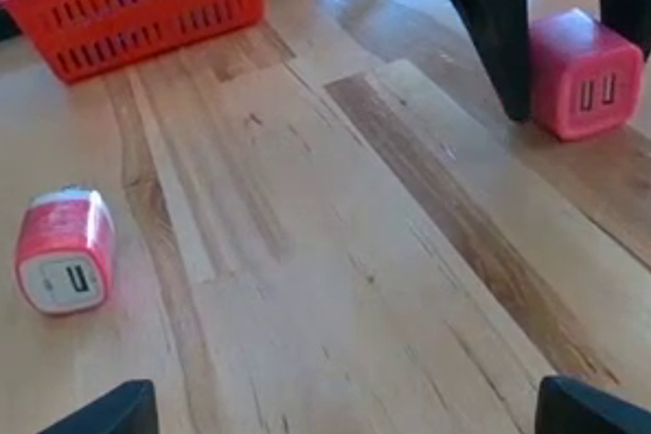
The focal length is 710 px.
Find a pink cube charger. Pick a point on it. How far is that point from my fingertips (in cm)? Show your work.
Where the fingertips would meet: pixel (364, 403), depth ≈ 10.9 cm
Pink cube charger: pixel (69, 229), depth ≈ 24.2 cm
Ahead = object depth − fingertip depth = 24.2 − 10.9 = 13.3 cm
Right of the fingertips ≈ -8.7 cm
Down from the fingertips ≈ -3.6 cm
Straight-line distance = √(ahead² + right² + down²) = √(13.3² + (-8.7)² + (-3.6)²) = 16.3 cm
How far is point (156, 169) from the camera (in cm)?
31.8
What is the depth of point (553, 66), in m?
0.25
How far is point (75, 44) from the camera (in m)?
0.39
